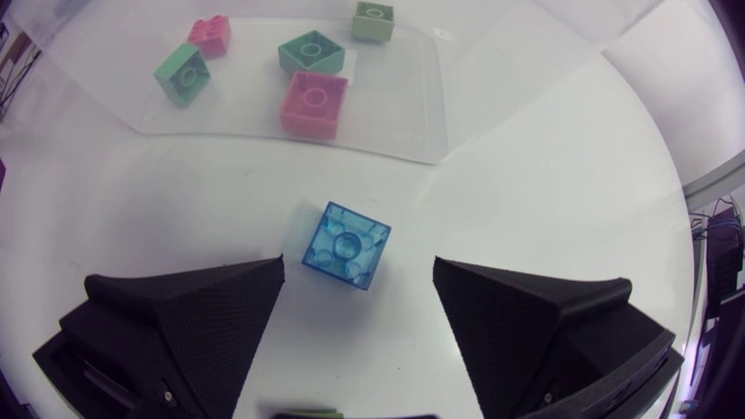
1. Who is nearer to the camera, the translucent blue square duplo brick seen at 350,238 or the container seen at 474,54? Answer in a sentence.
Of the translucent blue square duplo brick seen at 350,238 and the container seen at 474,54, the one in front from the camera's view is the translucent blue square duplo brick.
